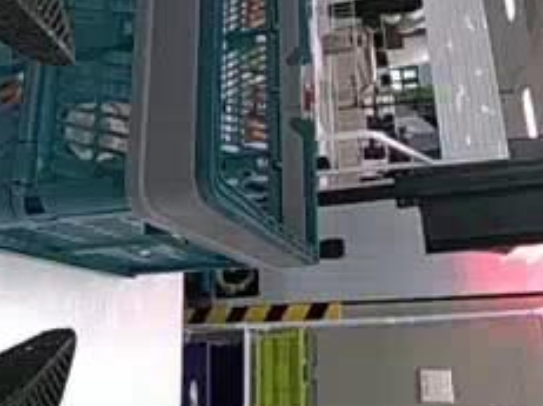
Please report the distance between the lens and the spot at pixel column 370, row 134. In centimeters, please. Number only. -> 139
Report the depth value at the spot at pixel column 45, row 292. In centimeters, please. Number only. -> 51
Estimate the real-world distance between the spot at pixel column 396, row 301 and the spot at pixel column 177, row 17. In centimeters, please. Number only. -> 208
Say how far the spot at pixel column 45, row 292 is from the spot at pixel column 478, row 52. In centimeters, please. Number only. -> 153
